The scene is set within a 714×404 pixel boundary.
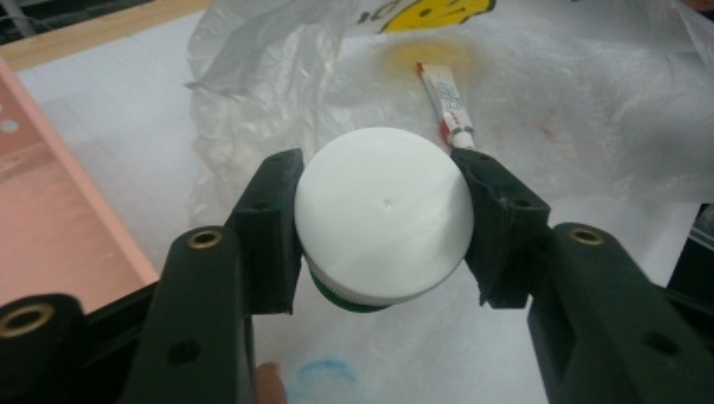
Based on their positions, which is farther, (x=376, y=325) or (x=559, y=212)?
(x=559, y=212)

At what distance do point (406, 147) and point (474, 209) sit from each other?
0.02 metres

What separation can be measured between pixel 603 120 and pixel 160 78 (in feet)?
1.30

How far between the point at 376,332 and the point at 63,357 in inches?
6.78

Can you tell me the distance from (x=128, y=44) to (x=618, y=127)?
0.46m

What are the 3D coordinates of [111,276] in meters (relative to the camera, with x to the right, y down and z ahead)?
(-0.142, 0.043, 0.209)

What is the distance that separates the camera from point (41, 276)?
0.21 metres

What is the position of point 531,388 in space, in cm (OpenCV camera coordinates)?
(9.0, 9.7, 18.9)

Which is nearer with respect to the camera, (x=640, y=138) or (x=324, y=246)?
(x=324, y=246)

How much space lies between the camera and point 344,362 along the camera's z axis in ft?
0.63

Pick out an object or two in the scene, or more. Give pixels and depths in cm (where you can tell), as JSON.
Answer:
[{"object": "white cap", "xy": [383, 216], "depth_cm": 7.3}, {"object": "faint blue ring", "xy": [325, 379]}]

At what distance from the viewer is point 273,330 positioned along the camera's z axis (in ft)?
0.66

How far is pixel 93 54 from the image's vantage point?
34.5cm

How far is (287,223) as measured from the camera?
0.07 metres

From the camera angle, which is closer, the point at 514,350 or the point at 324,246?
the point at 324,246

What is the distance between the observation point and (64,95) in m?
0.31

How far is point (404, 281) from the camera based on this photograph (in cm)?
7.0

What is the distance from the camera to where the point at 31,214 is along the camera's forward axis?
232 millimetres
